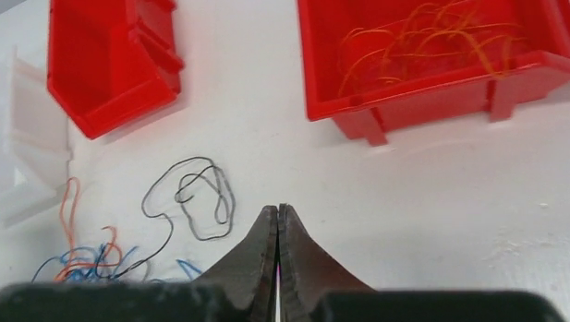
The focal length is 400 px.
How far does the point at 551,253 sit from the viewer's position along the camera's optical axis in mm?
260

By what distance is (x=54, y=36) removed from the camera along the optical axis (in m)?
0.43

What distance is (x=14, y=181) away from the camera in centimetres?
48.3

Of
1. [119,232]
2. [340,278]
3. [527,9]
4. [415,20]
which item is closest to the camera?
[340,278]

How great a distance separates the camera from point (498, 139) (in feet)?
0.96

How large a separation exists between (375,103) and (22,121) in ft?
1.27

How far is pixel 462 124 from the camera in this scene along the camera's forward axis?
0.30 meters

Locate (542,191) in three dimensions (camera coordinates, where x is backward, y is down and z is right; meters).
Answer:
(-0.271, 0.021, 0.175)

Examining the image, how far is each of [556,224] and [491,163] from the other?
2.23 inches

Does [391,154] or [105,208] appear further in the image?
[105,208]

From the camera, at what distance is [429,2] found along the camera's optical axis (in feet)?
1.07

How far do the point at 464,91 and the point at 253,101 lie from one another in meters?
0.20

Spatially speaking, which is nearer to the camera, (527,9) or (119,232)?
(527,9)

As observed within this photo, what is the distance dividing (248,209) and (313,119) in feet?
0.41

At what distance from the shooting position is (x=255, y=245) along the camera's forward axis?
10.1 centimetres

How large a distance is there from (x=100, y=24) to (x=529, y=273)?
0.51 meters

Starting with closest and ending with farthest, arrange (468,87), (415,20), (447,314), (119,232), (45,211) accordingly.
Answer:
(447,314) → (468,87) → (415,20) → (119,232) → (45,211)

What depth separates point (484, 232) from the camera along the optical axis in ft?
0.91

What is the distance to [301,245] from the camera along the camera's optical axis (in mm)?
101

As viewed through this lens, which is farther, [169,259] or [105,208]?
[105,208]

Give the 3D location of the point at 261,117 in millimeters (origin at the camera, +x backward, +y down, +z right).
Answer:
(-381, -42, -24)

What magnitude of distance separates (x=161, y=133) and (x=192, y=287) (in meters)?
0.42

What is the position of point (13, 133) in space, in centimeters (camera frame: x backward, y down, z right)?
(-40.9, -2.9, -28.6)
